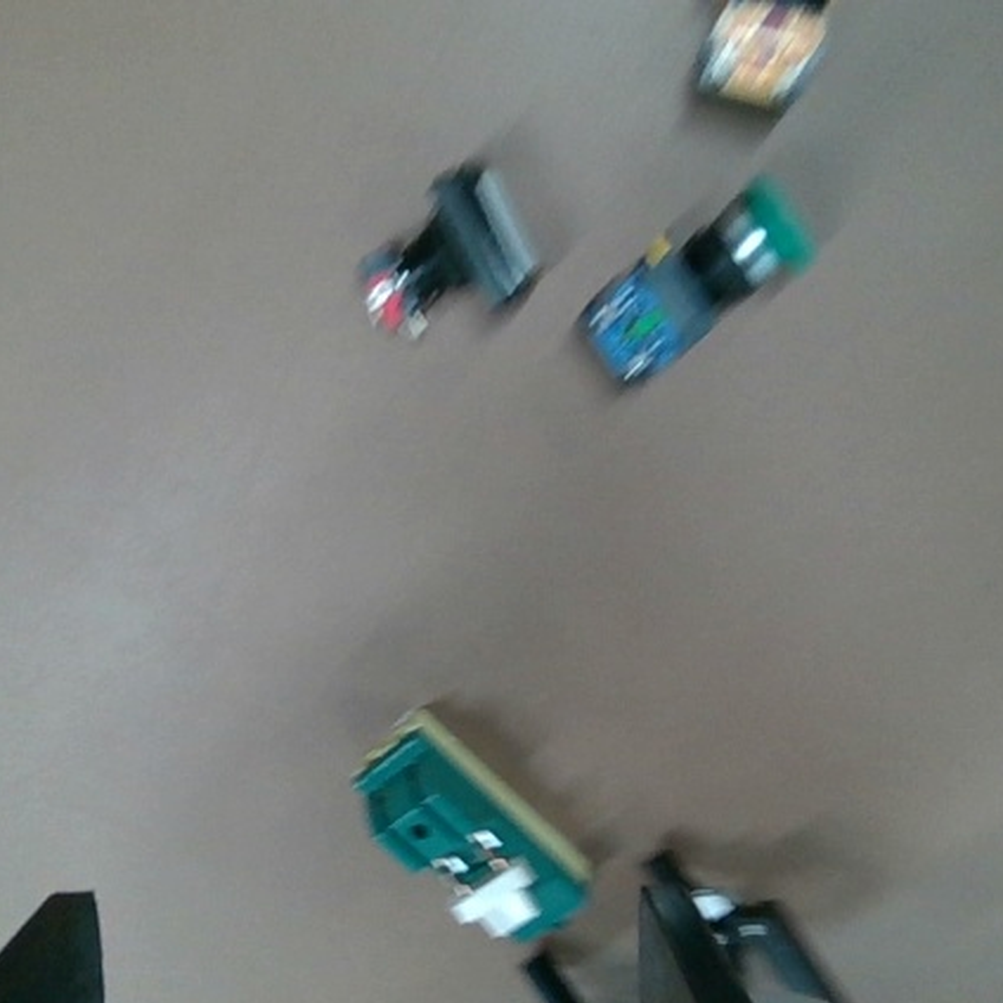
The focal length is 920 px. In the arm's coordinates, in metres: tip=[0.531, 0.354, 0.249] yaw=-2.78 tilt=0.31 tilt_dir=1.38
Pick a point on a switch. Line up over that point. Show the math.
Switch: at (476, 829)
Spot straight below the gripper: (495, 496)
Error right in the image ≈ -0.003 m
Error up in the image ≈ -0.142 m
Image right, in the arm's axes = (cos(yaw), sin(yaw)) = (cos(-2.78), sin(-2.78)) = (-0.935, -0.354)
Image up, in the arm's axes = (-sin(yaw), cos(yaw)) = (0.354, -0.935)
Move = error right × image right + error up × image up = -0.003 × (-0.935, -0.354) + (-0.142) × (0.354, -0.935) = (-0.047, 0.134) m
Goal = tip + move = (0.531, 0.354) + (-0.047, 0.134) = (0.484, 0.488) m
Length of the move = √((-0.047)² + 0.134²) = 0.142 m
Lined up already (within 0.02 m)? 0.142 ≥ 0.02, so no
